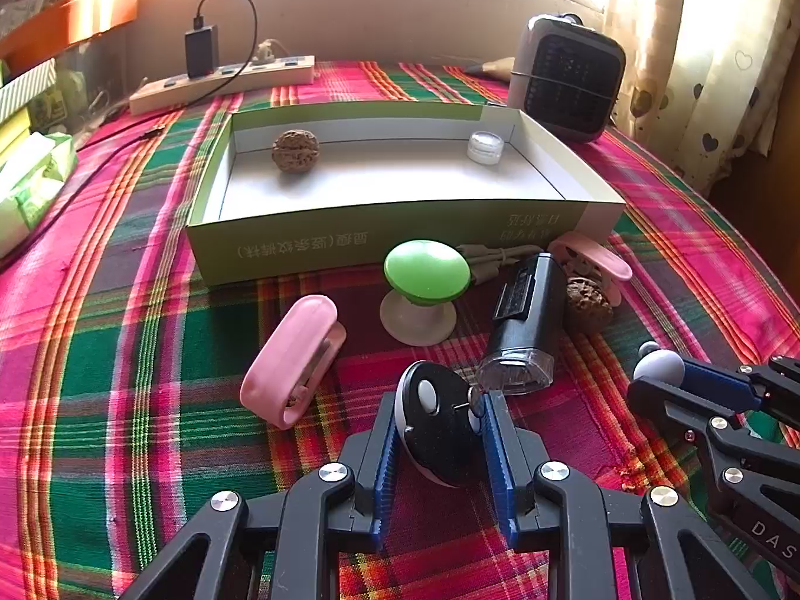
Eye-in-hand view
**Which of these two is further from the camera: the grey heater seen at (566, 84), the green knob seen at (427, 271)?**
the grey heater

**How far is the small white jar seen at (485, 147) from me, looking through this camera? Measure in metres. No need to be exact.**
0.26 metres

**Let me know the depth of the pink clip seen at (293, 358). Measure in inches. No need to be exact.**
4 inches

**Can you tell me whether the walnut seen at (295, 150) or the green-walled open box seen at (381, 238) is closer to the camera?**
the green-walled open box

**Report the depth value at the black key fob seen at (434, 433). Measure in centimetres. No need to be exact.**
10 centimetres

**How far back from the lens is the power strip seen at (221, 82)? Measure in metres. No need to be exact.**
0.32 metres

